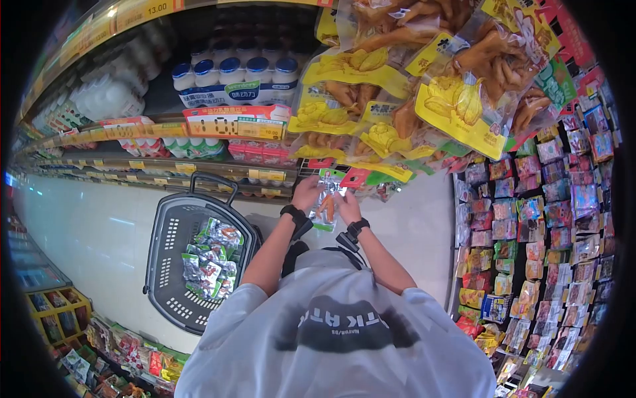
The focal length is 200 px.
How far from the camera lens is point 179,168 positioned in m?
0.578

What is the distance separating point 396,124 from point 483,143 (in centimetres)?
12.2

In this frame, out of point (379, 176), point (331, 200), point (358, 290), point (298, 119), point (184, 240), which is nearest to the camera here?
point (298, 119)

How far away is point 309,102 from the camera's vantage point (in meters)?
0.242

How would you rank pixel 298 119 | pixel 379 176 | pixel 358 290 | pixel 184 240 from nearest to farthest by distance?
pixel 298 119 → pixel 358 290 → pixel 379 176 → pixel 184 240

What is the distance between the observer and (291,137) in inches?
13.89

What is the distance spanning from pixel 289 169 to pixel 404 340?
1.795 feet

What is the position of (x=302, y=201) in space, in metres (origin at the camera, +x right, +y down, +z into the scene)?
(-0.035, 0.014, 0.500)

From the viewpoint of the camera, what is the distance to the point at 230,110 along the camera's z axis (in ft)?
0.973

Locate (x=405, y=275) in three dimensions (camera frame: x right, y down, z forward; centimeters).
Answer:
(19.6, 17.9, 39.7)

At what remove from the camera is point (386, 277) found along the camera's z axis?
40.0 centimetres

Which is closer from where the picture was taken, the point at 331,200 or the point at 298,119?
the point at 298,119

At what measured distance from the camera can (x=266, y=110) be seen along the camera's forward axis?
0.310 metres

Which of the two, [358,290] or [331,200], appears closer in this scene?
[358,290]

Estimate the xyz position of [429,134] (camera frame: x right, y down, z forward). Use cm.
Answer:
(18.3, -9.8, 28.3)

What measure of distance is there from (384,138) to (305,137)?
136 millimetres

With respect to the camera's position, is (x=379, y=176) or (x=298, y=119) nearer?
(x=298, y=119)

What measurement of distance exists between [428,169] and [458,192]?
146.1 centimetres

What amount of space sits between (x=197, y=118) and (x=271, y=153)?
255mm

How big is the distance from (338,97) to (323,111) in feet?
0.111

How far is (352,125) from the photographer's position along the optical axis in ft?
1.002

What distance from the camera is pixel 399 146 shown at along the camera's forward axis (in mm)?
273

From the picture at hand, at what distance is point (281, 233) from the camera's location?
43.5cm
